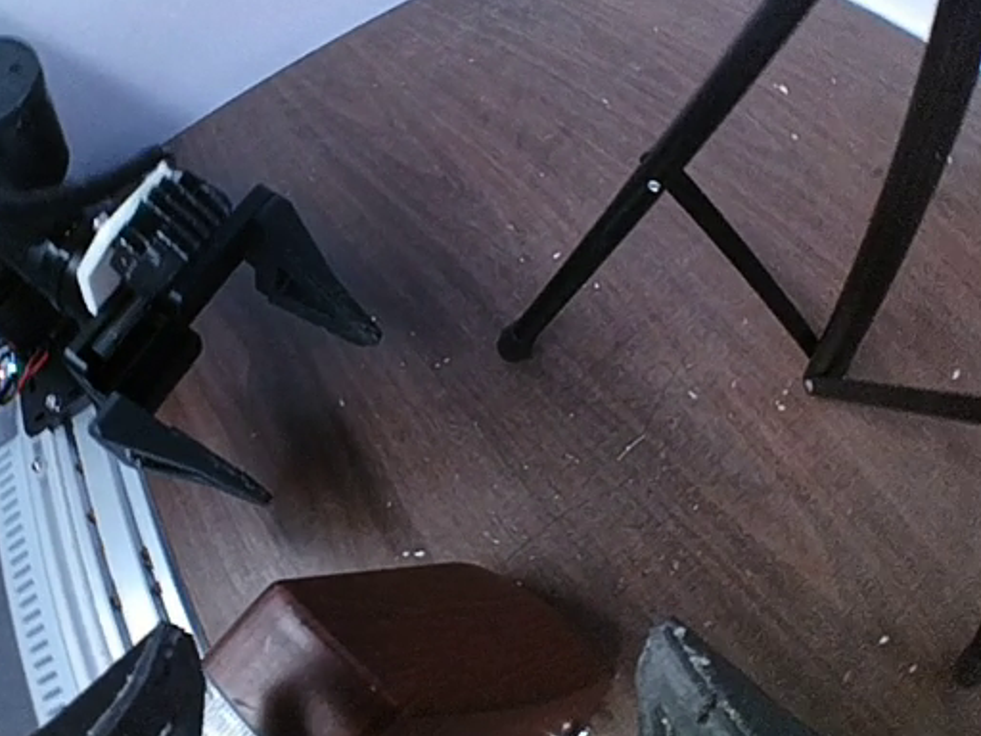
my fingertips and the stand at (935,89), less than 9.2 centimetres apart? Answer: No
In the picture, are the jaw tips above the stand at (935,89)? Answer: No
